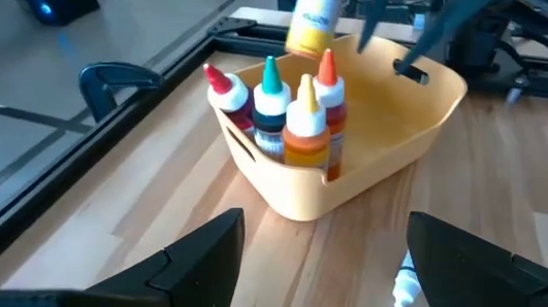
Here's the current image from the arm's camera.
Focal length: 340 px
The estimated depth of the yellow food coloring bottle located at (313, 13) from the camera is 9.7 in.
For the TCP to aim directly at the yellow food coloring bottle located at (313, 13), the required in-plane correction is 0.1 in left and 3.1 in up.
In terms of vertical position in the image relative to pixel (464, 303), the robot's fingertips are further up.
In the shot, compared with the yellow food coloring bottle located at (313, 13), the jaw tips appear lower.
